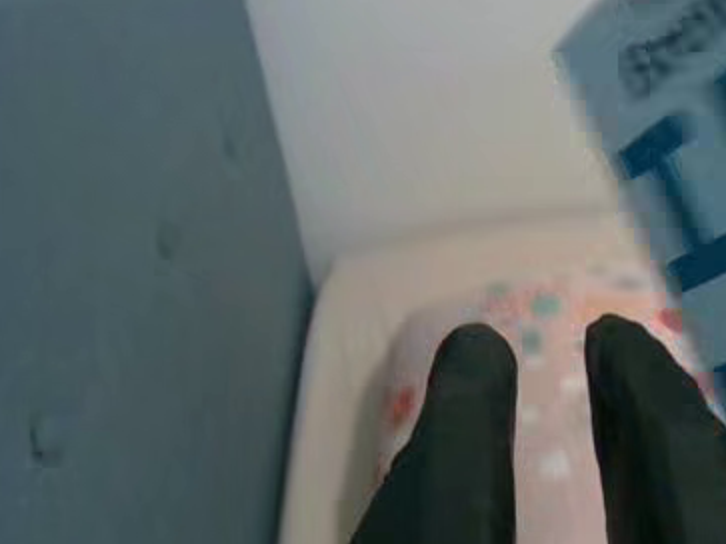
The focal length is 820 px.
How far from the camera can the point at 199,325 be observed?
61.7 centimetres

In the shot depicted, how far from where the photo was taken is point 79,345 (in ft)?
1.43

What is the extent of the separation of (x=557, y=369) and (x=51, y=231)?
325mm

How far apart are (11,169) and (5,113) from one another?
0.03 meters

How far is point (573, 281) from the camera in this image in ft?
2.15

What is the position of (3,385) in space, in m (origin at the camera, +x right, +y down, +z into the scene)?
(-0.151, 0.048, 0.366)

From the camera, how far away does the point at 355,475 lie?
681 millimetres

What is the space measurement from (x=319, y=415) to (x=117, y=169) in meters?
0.35

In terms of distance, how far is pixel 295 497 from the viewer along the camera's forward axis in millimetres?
701

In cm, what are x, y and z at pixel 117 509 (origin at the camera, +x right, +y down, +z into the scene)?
(-12.6, 12.3, 44.2)

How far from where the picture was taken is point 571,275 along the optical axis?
2.208 ft

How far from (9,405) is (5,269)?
0.06 m

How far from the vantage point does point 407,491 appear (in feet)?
0.24

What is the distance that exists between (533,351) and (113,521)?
0.969 ft

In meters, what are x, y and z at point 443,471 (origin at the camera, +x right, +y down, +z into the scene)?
(0.007, 0.018, 0.072)

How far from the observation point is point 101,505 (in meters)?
0.43

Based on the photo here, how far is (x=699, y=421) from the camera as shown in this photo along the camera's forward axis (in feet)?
0.23
